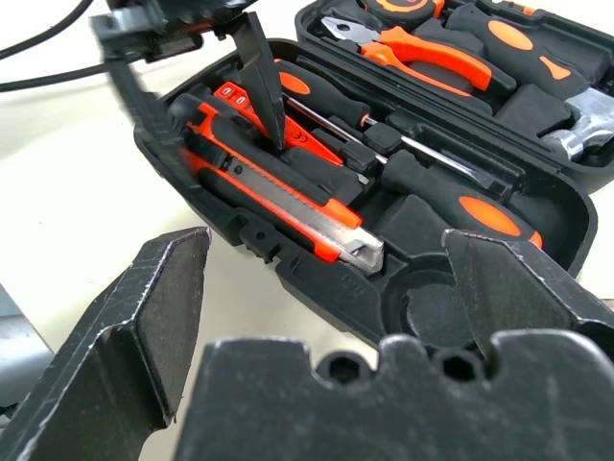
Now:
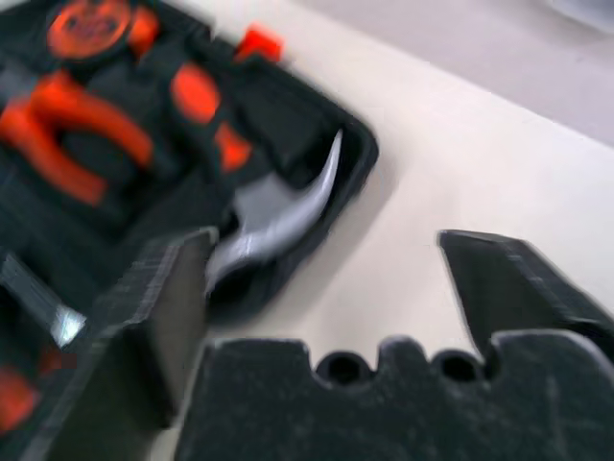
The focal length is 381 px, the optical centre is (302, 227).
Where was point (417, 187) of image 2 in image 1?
out of view
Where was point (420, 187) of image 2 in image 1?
out of view
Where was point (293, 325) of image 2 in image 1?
hidden
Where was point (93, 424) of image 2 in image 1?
on the gripper
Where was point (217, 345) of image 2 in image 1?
on the gripper
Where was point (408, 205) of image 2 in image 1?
out of view
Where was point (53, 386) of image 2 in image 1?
on the gripper
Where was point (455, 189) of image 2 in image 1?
out of view
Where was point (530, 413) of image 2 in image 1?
on the gripper
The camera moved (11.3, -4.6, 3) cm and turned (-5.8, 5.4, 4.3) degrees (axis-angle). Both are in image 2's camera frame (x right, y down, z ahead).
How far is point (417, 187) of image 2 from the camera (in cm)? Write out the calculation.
In image 1: out of view, so can't triangulate
Depth by eye: about 20.0 cm
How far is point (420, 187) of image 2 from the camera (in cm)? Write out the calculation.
In image 1: out of view, so can't triangulate
Depth by eye: about 20.0 cm
